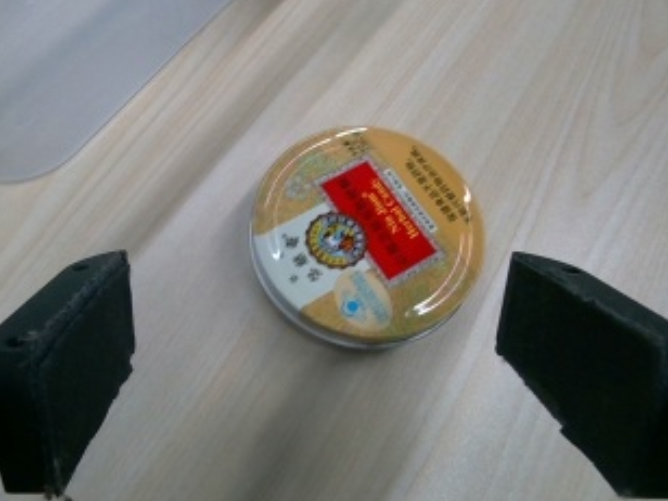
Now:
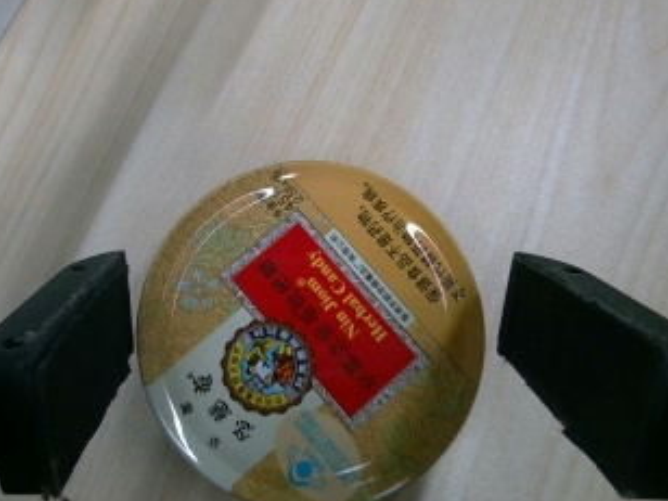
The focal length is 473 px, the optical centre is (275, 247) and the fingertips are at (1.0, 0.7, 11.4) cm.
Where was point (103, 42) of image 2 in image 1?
[248, 58]
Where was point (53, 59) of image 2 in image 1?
[211, 65]
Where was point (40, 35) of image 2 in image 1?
[206, 51]
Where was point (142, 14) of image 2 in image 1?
[281, 40]
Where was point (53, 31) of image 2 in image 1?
[214, 49]
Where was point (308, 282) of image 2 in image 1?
[369, 195]
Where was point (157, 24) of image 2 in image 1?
[289, 49]
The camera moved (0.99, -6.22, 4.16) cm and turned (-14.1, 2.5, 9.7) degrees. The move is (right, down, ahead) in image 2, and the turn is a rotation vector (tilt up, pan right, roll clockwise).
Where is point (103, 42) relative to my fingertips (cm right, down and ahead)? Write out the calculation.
In image 1: (248, 58)
Lens distortion: small
Without the rotation = (248, 58) rotated by (14.1, -2.5, -9.7) degrees = (175, -85)
Shift in y = -85 - 42 = -127 px
Pixels from centre = -85 - 247 = -332 px
Depth = (focal length * move down - pixels from centre * move ahead) / shift = (473 * (-6.22) - (-332) * 4.16) / (-127) = (-2942.06 - (-1381.12)) / (-127) = -1560.94 / (-127) = 12.3 cm
Right of the camera = (x - centre x) * depth / focal length = (103 - 275) * 12.3 / 473 = -4.5 cm
Down from the camera = (y - centre y) * depth / focal length = (42 - 247) * 12.3 / 473 = -5.3 cm
Offset = (right, down, depth) - fingertips = (-4.5, -5.3, 12.3) - (1.0, 0.7, 11.4) = (-5.5, -6.0, 0.9) cm
Between the fingers? no
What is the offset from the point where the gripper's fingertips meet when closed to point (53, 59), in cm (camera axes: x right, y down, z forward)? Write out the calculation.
In image 1: (211, 65)
Lens distortion: small
Without the rotation = (211, 65) rotated by (14.1, -2.5, -9.7) degrees = (134, -70)
Shift in y = -70 - 59 = -129 px
Pixels from centre = -70 - 247 = -317 px
Depth = (focal length * move down - pixels from centre * move ahead) / shift = (473 * (-6.22) - (-317) * 4.16) / (-129) = (-2942.06 - (-1318.72)) / (-129) = -1623.34 / (-129) = 12.6 cm
Right of the camera = (x - centre x) * depth / focal length = (53 - 275) * 12.6 / 473 = -5.9 cm
Down from the camera = (y - centre y) * depth / focal length = (59 - 247) * 12.6 / 473 = -5.0 cm
Offset = (right, down, depth) - fingertips = (-5.9, -5.0, 12.6) - (1.0, 0.7, 11.4) = (-6.9, -5.7, 1.2) cm
Between the fingers? no
